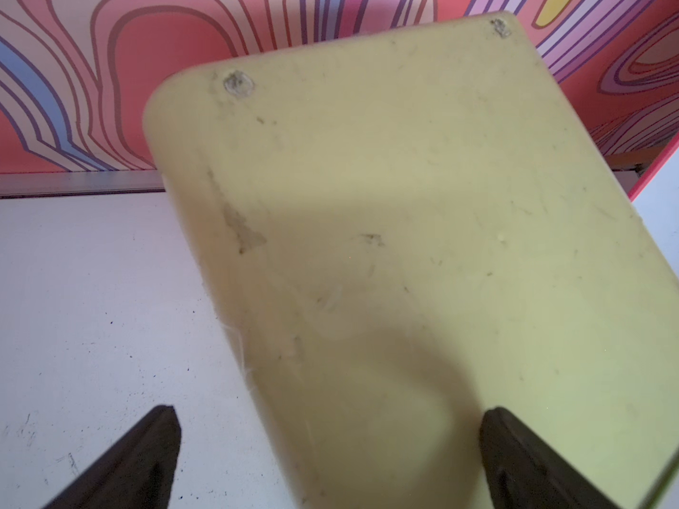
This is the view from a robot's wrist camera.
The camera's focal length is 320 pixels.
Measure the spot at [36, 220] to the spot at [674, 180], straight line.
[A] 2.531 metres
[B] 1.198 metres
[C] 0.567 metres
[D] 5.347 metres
[C] 0.567 metres

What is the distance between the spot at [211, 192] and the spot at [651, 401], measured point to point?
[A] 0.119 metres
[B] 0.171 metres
[B] 0.171 metres

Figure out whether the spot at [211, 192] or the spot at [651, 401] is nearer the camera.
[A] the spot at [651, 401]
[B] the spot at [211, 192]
[B] the spot at [211, 192]

